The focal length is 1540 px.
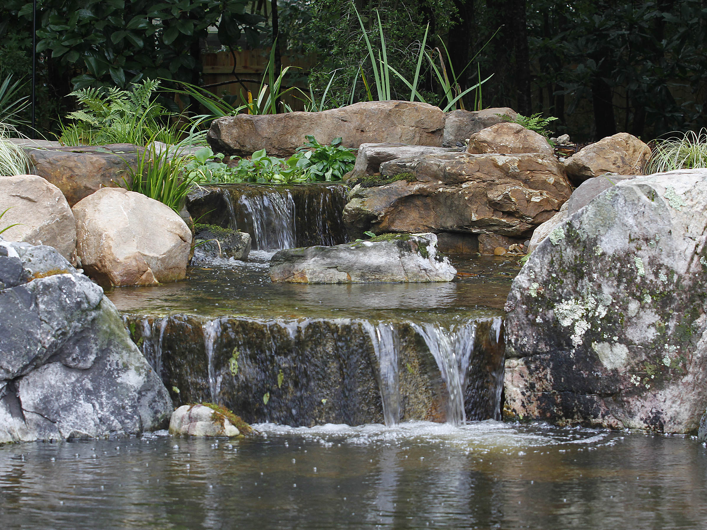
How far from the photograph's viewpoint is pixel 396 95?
2522 cm

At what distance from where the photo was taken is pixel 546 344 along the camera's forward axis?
29.6ft

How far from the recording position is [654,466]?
698 centimetres

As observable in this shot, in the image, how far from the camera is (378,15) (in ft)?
79.2

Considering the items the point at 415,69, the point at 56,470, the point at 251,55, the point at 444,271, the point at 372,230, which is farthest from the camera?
the point at 251,55

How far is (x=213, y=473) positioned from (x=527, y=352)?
2887 millimetres

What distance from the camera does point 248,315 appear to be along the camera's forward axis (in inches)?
366

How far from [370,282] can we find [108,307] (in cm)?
430

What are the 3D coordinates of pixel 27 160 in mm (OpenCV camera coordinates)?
(-2880, -921, 13636)

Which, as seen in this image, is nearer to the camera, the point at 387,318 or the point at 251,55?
the point at 387,318

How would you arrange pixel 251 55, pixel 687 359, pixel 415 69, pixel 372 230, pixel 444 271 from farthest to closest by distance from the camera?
pixel 251 55, pixel 415 69, pixel 372 230, pixel 444 271, pixel 687 359

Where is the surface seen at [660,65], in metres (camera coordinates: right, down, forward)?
(5.84, -3.80, 29.35)

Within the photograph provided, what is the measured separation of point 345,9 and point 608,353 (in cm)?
1670

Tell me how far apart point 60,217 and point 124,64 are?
545 inches

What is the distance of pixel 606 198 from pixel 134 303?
3.33 m

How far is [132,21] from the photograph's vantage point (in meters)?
24.8

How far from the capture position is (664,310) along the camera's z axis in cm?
870

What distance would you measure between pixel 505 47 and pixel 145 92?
1094 cm

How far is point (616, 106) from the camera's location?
33291 millimetres

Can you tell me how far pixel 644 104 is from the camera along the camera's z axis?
2892cm

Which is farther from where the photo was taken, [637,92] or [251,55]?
[251,55]

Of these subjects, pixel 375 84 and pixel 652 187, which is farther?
pixel 375 84

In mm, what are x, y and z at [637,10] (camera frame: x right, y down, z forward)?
(5221, -4690, 28415)
